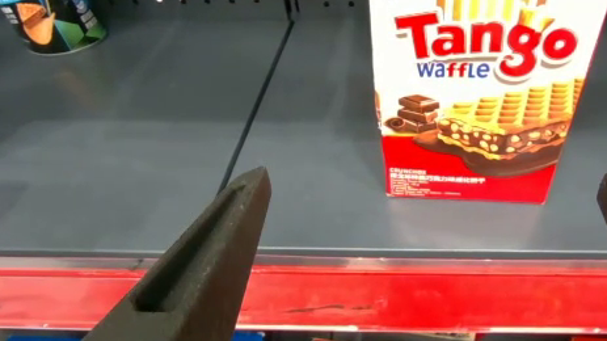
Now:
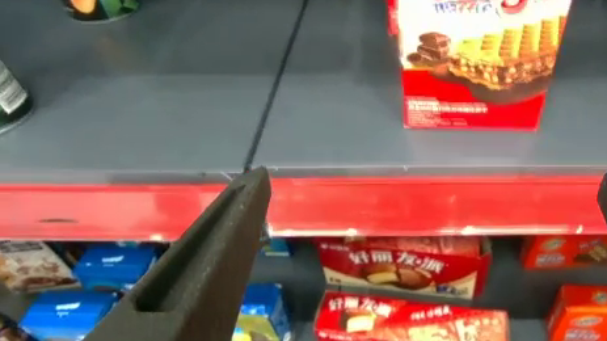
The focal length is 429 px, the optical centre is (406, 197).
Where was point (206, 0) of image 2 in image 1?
[180, 27]
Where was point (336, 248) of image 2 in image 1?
hidden
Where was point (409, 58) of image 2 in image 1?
[388, 123]
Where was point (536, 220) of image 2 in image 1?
[544, 320]
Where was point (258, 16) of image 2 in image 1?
[235, 47]
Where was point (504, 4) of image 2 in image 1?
[504, 65]
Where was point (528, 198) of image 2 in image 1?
[533, 293]
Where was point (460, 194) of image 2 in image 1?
[450, 287]
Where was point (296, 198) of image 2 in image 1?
[254, 287]
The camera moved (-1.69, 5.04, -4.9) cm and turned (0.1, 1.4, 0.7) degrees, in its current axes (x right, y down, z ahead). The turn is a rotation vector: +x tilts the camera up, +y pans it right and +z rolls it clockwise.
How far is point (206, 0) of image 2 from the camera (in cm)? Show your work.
Same point in image 1: (180, 27)
Lens distortion: small
Corrected for the turn = (180, 27) rotated by (-0.1, -1.4, -0.7) degrees = (164, 28)
Disparity in x = 164 - 206 = -42 px
Pixels from centre = 164 - 406 = -242 px
Depth = (focal length * move right - pixels from centre * move ahead) / disparity = (429 * (-1.69) - (-242) * (-4.9)) / (-42) = (-725.01 - 1185.8) / (-42) = -1910.81 / (-42) = 45.5 cm
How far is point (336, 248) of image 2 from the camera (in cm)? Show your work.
Same point in image 1: hidden, so can't triangulate
Depth: about 62.2 cm
